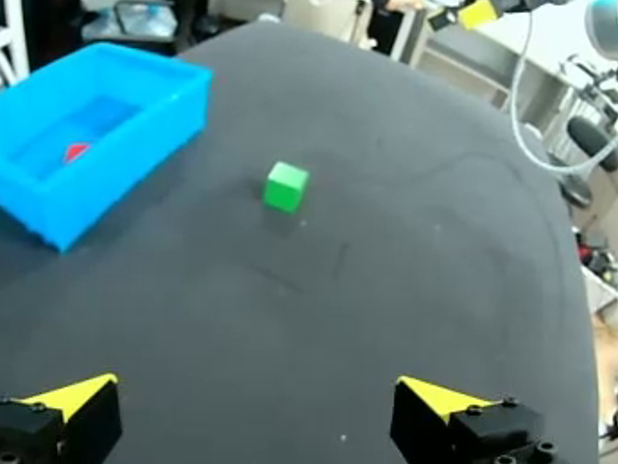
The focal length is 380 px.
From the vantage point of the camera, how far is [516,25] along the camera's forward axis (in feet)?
6.936

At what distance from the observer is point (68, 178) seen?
0.222 m

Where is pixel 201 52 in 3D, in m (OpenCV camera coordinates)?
(-0.172, -0.303, 0.566)

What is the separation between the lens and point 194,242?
11.50 inches

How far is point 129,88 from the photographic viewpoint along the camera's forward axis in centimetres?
38.8

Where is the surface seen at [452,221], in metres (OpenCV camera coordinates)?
(0.164, -0.013, 0.409)

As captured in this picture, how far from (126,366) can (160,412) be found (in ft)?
0.126

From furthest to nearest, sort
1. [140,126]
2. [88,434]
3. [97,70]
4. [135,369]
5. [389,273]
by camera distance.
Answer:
[97,70], [389,273], [140,126], [135,369], [88,434]

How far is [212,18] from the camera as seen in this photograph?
2.054 metres

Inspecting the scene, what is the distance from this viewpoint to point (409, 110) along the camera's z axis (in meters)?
0.590

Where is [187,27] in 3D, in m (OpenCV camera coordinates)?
(-0.408, -0.732, 1.151)

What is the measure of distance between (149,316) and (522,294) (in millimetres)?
362

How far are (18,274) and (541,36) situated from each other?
10.155 feet

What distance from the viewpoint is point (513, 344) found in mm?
308

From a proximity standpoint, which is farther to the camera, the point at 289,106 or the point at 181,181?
the point at 289,106

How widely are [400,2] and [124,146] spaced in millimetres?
2166

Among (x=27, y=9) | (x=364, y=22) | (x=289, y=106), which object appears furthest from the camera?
(x=364, y=22)

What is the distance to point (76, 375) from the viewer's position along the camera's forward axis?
19.1cm

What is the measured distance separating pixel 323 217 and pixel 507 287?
212 millimetres

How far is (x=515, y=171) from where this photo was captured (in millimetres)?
561

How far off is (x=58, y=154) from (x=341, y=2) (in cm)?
160.5

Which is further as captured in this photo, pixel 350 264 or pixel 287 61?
pixel 287 61

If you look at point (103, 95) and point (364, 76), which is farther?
point (364, 76)
